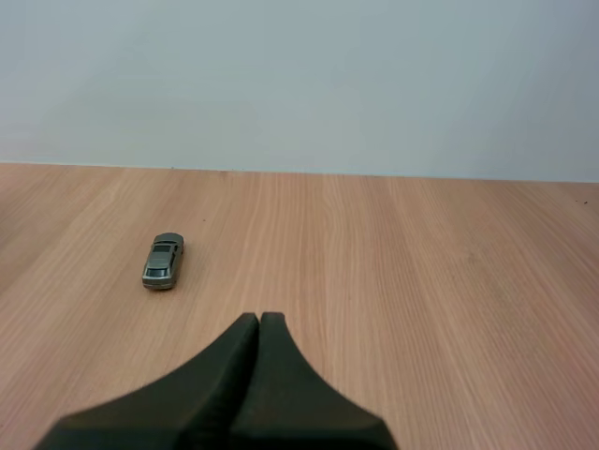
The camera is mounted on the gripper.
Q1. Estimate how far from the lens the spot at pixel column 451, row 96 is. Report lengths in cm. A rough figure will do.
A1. I'd say 42 centimeters.

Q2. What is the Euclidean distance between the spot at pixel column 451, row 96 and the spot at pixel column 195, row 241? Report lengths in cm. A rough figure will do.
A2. roughly 33 centimeters

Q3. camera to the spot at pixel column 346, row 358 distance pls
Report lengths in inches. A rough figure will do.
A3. 10 inches, roughly.

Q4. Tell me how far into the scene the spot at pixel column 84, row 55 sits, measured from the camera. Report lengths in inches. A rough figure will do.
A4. I'd say 16 inches.

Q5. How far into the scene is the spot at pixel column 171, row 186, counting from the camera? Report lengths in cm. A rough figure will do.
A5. It's about 45 centimeters away.

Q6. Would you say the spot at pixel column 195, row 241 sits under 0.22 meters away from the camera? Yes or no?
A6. No

